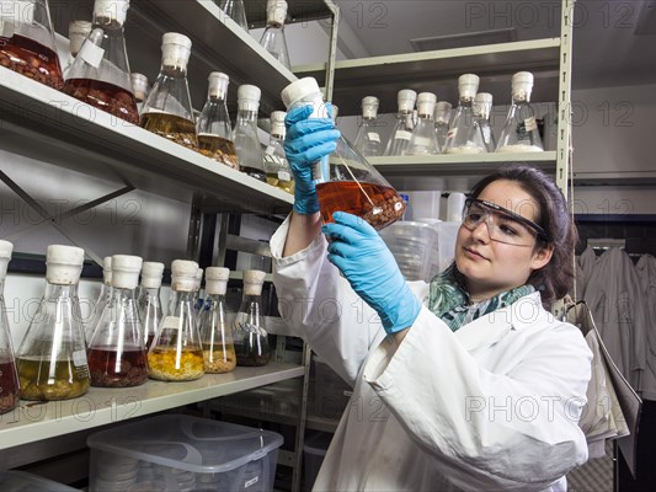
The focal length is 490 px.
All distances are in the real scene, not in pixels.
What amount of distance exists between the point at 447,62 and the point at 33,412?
4.94 ft

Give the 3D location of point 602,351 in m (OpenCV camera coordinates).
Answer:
(0.81, 0.31, 1.43)

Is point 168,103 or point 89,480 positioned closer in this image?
point 168,103

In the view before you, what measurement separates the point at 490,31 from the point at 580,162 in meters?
1.36

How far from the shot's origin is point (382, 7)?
8.57ft

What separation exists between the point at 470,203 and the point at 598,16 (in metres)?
2.14

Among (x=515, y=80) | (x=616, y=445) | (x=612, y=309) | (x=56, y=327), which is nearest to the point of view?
(x=56, y=327)

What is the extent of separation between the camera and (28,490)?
35.4 inches

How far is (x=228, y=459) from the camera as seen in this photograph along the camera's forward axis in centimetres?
113

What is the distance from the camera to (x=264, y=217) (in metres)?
1.78

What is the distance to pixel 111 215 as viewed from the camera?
1367 millimetres

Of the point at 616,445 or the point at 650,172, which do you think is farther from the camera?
the point at 650,172

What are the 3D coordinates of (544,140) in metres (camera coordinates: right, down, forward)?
(1.25, -0.61, 2.81)

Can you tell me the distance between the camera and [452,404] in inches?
27.5

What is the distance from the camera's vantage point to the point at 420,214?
5.76ft

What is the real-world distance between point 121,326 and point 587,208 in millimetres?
3463

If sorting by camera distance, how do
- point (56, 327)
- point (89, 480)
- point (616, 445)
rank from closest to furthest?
1. point (56, 327)
2. point (89, 480)
3. point (616, 445)

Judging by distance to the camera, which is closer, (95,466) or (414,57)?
(95,466)

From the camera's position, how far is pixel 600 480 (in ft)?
6.98

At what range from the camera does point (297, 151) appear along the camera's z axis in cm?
80

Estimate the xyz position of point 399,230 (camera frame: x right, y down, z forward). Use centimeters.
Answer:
(24, -5, 165)

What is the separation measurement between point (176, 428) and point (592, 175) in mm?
3272

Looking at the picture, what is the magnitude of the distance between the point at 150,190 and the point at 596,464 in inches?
86.8
